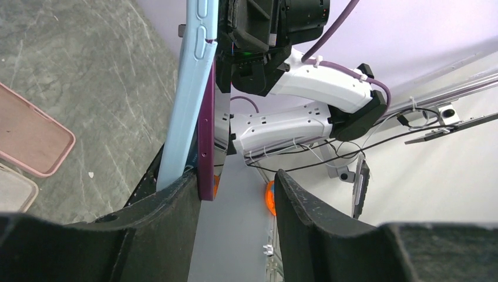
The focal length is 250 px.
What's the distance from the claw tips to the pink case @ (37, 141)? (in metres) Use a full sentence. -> Measured from the fingertips, the pink case @ (37, 141) is 0.319 m away.
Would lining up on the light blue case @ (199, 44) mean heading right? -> No.
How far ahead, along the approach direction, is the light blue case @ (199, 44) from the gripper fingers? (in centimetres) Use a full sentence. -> Moving straight along its axis, the tool tip reaches the level of the light blue case @ (199, 44) after 1.8 cm.
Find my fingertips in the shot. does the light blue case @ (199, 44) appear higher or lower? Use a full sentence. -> The light blue case @ (199, 44) is higher in the shot.
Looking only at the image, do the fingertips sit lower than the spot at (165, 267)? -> No.
